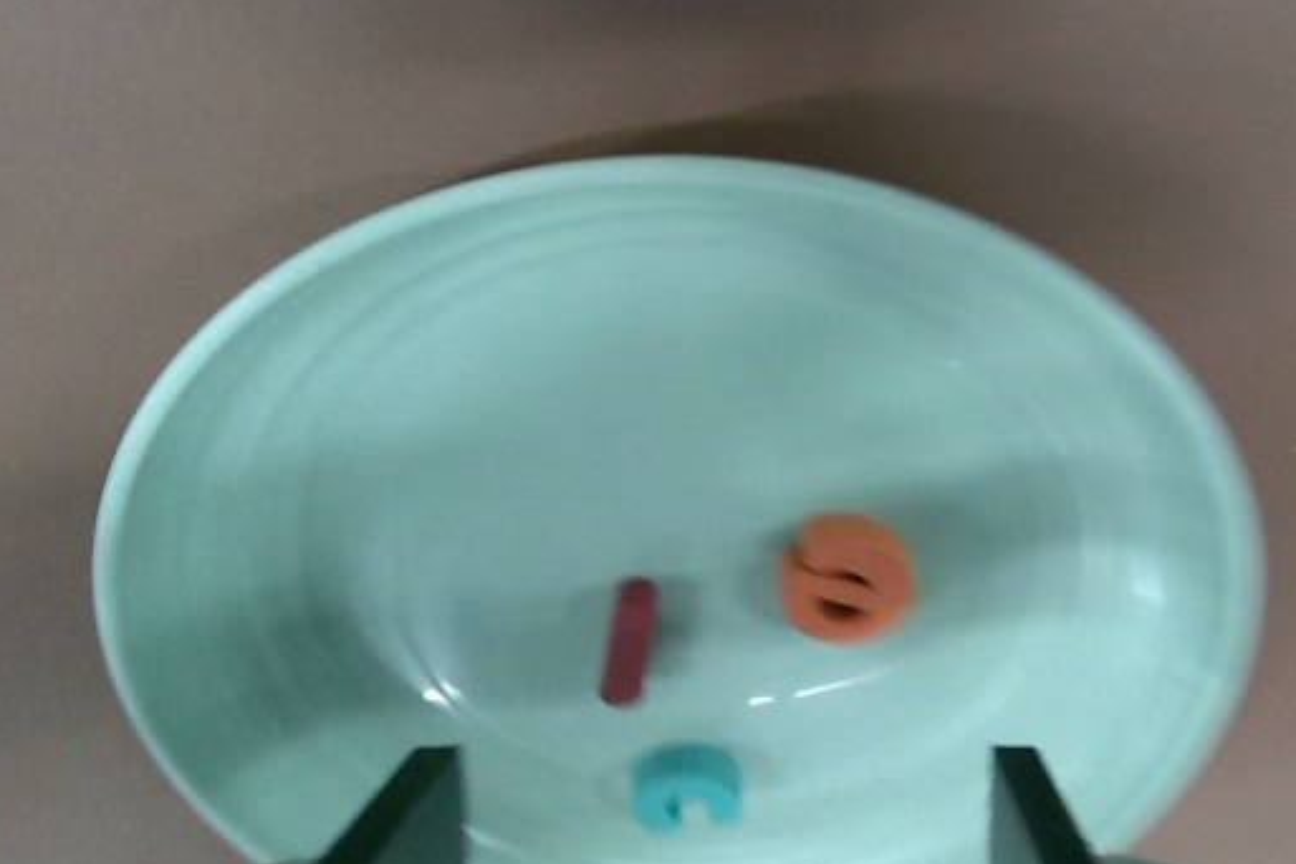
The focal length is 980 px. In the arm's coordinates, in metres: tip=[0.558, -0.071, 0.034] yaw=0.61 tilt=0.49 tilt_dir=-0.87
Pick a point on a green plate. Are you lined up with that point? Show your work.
Green plate: at (549, 382)
Going straight down, the gripper lands at: (728, 621)
Error right in the image ≈ -0.027 m
Error up in the image ≈ 0.056 m
Image right, in the arm's axes = (cos(yaw), sin(yaw)) = (cos(0.61), sin(0.61)) = (0.820, 0.573)
Image up, in the arm's axes = (-sin(yaw), cos(yaw)) = (-0.573, 0.820)
Move = error right * image right + error up * image up = -0.027 * (0.820, 0.573) + 0.056 * (-0.573, 0.820) = (-0.054, 0.030) m
Target = tip + move = (0.558, -0.071) + (-0.054, 0.030) = (0.504, -0.041) m
Distance to move = sqrt((-0.054)^2 + 0.030^2) = 0.062 m
Lined up (within 0.02 m)? 0.062 >= 0.02, so no
